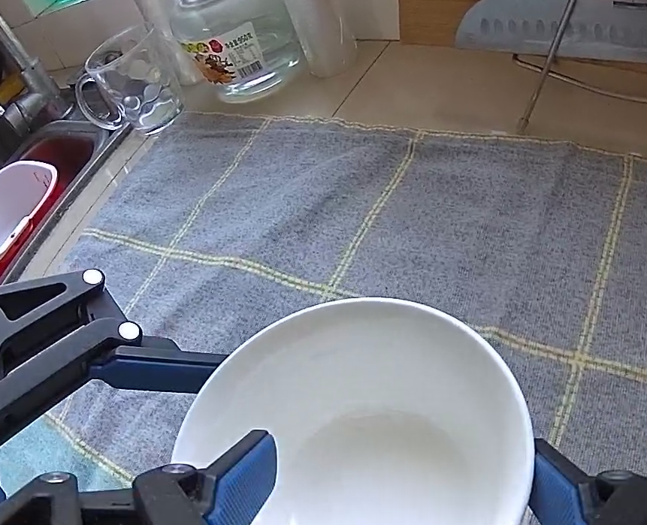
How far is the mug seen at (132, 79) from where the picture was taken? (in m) 0.50m
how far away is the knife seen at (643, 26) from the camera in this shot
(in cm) 29cm
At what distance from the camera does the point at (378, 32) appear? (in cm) 52cm
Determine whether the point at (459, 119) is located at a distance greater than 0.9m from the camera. nope
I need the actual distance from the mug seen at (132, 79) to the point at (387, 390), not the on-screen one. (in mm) 456mm
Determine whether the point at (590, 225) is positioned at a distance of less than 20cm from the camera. nope
